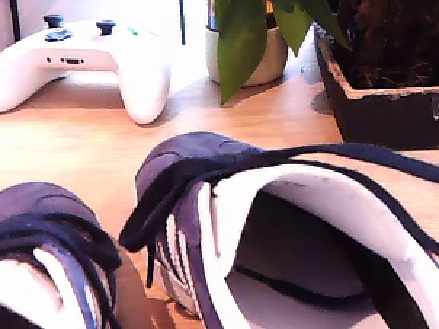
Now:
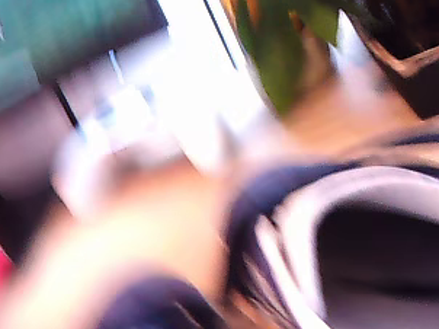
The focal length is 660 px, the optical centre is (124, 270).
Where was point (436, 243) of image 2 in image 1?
[337, 260]
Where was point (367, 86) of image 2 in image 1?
[307, 103]
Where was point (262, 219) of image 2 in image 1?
[202, 180]
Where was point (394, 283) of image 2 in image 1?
[288, 283]
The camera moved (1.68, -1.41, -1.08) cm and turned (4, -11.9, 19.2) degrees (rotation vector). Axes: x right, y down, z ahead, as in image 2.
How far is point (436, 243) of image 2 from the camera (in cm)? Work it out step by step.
Match in image 1: (337, 260)
Lens distortion: small
Without the rotation = (337, 260) rotated by (-4, 11.9, -19.2) degrees = (489, 206)
Parallax in x = 489 - 436 = 53 px
Pixels from centre = 489 - 124 = 365 px
Depth = (focal length * move right - pixels from centre * move ahead) / parallax = (660 * 1.68 - 365 * (-1.08)) / 53 = (1108.8 - (-394.2)) / 53 = 1503 / 53 = 28.4 cm
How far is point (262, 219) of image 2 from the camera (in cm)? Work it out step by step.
Match in image 1: (202, 180)
Lens distortion: small
Without the rotation = (202, 180) rotated by (-4, 11.9, -19.2) degrees = (315, 178)
Parallax in x = 315 - 262 = 53 px
Pixels from centre = 315 - 124 = 191 px
Depth = (focal length * move right - pixels from centre * move ahead) / parallax = (660 * 1.68 - 191 * (-1.08)) / 53 = (1108.8 - (-206.28)) / 53 = 1315.08 / 53 = 24.8 cm
